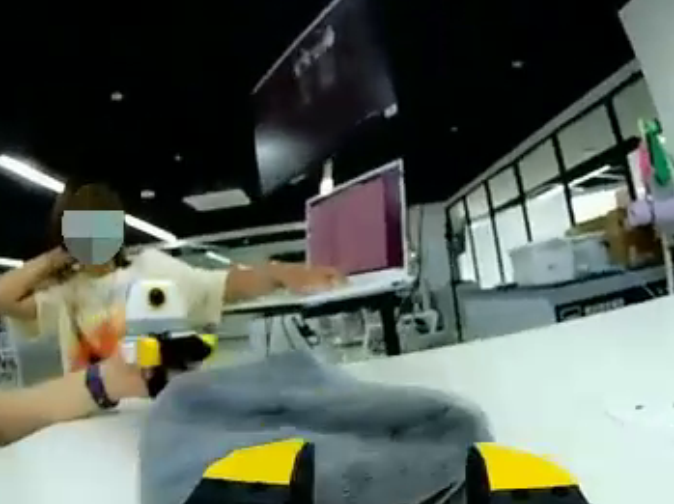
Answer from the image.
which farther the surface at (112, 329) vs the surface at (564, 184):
The surface at (564, 184).
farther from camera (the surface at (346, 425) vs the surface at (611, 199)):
The surface at (611, 199).
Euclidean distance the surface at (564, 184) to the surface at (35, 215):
667.3 centimetres.
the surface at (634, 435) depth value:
19.1 centimetres.
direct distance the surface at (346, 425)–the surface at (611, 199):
434.2 centimetres.
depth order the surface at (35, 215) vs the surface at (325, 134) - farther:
The surface at (35, 215).
